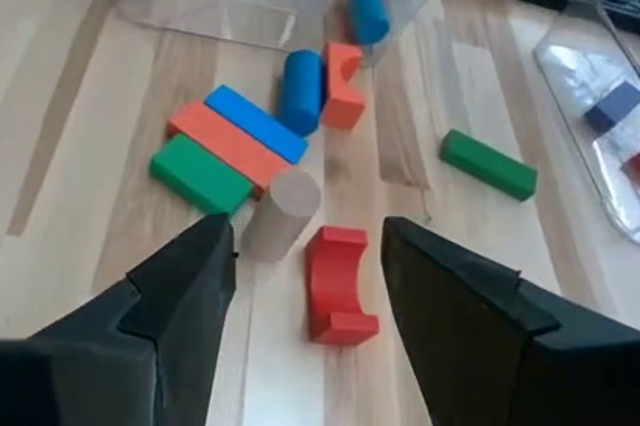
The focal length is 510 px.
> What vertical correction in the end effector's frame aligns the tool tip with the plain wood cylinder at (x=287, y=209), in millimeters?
66 mm down
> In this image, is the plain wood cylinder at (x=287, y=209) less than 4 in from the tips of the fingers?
No
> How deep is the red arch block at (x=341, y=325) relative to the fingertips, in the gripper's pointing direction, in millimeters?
119 mm
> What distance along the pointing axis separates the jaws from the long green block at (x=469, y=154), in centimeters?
26.3 cm
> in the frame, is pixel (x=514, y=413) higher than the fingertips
No
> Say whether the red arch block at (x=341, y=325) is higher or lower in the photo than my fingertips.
Lower
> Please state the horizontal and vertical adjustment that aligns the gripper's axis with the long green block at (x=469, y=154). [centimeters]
14.7 cm to the right / 8.4 cm down
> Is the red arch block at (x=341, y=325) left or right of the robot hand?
Right
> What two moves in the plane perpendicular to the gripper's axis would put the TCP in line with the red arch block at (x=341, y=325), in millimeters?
31 mm to the right / 124 mm down
